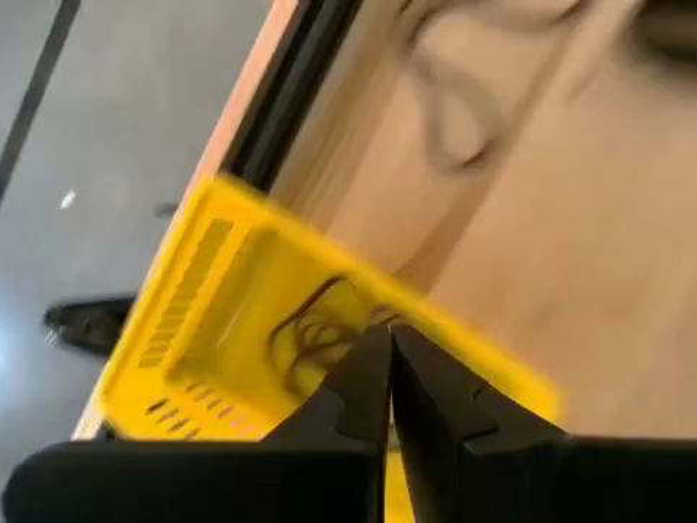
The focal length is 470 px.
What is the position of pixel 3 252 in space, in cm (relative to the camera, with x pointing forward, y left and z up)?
(147.7, 109.1, 3.0)

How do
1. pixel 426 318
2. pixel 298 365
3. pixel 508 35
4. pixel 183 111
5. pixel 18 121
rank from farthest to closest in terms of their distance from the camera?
pixel 18 121 > pixel 183 111 > pixel 298 365 > pixel 508 35 > pixel 426 318

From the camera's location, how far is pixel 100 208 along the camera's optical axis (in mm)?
1346

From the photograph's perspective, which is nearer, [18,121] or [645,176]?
[645,176]

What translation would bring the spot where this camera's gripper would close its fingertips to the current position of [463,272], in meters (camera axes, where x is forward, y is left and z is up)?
(0.099, -0.041, 0.015)

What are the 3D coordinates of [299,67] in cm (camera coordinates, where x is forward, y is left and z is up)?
(21.6, 2.2, 8.9)

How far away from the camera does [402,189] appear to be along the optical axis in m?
0.22

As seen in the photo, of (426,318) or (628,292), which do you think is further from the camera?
(628,292)

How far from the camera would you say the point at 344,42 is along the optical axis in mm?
226

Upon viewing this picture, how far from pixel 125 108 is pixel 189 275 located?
1.32 meters

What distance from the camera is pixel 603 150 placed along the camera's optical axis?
191mm

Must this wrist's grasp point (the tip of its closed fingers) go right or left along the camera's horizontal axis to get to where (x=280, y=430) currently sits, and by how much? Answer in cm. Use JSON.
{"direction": "left", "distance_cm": 1.9}

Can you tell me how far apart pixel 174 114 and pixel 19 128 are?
1.817ft

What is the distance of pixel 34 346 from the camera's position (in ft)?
4.70

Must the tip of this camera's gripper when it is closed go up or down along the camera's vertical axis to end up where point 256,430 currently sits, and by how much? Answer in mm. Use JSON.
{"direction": "down", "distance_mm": 62}

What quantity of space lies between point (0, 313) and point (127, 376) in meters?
1.63

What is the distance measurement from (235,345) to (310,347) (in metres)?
0.04

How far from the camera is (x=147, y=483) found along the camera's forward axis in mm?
35

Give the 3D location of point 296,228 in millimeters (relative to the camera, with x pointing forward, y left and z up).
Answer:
(173, 19, 12)

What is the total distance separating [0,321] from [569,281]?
1.77 m

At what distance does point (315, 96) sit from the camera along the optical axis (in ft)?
0.75

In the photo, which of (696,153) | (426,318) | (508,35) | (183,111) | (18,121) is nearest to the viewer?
(426,318)

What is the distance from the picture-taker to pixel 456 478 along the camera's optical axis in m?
0.06

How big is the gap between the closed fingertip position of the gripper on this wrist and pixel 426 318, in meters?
0.05

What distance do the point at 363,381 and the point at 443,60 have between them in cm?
18.1

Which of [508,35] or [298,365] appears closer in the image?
[508,35]

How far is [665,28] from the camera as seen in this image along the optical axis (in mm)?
183
